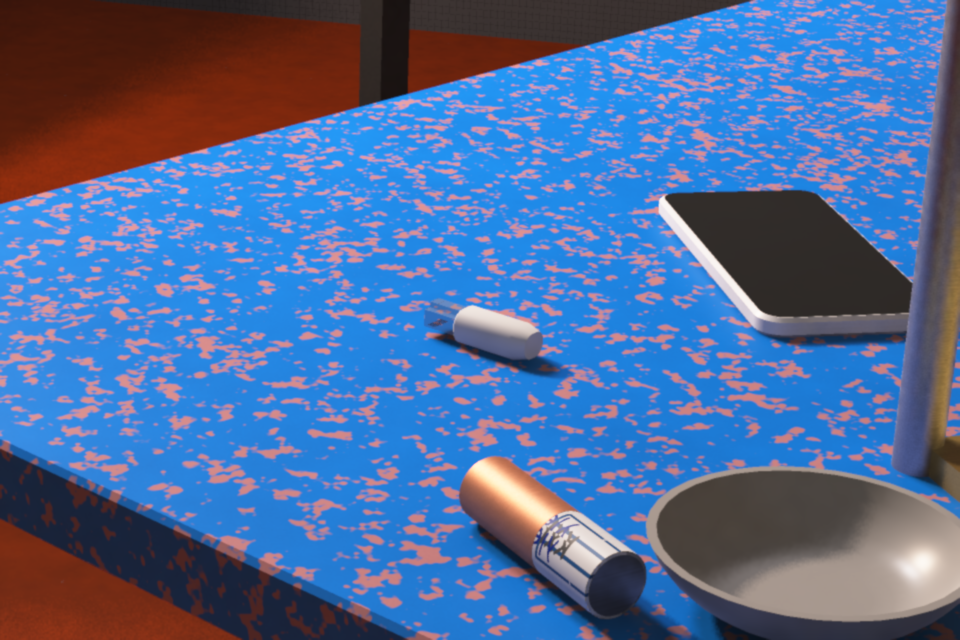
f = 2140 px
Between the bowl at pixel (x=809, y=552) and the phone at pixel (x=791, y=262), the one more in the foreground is the bowl.
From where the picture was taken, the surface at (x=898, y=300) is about 829 mm away.
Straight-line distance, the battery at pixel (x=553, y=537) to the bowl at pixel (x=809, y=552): 82 mm.
